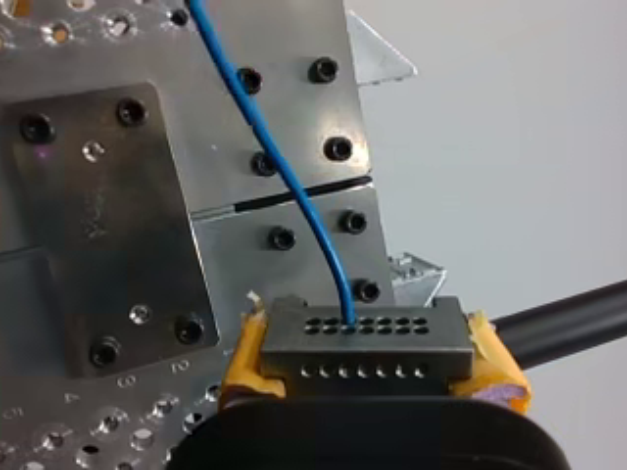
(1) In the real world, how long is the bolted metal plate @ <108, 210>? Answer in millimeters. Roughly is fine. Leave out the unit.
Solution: 98
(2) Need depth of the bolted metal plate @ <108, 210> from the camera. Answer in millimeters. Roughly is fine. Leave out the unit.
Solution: 208
